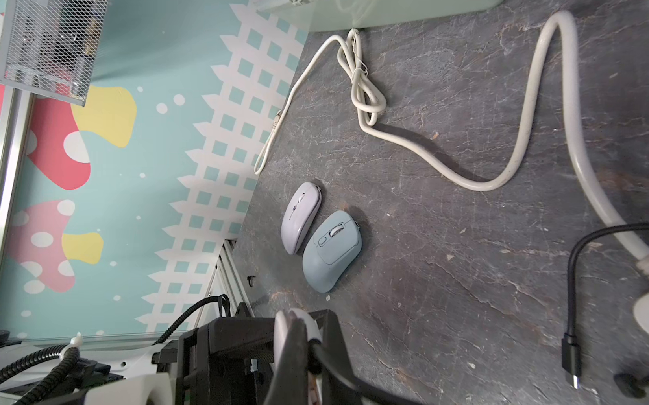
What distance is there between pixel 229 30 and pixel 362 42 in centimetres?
31.1

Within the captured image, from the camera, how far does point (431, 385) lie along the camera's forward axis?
0.234 metres

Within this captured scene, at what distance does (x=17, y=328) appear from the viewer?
1.710ft

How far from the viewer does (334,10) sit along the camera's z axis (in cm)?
35.5

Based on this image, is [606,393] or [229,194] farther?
[229,194]

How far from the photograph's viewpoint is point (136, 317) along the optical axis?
25.28 inches

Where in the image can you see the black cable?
(347, 380)

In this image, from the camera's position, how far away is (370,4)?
0.986 feet

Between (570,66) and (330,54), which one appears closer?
(570,66)

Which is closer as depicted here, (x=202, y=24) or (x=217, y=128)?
(x=202, y=24)

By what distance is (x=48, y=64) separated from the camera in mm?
318

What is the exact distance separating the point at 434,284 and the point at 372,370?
0.357ft

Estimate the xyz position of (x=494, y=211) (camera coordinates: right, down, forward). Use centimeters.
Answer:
(13.6, 0.6, 22.1)

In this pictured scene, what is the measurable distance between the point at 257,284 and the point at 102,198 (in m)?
0.360

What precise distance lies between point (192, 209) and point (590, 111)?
66.4cm

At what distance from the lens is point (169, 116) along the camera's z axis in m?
0.528

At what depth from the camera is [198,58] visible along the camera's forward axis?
0.519 m

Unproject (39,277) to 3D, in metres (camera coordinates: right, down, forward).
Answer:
(-0.580, 0.141, 0.510)
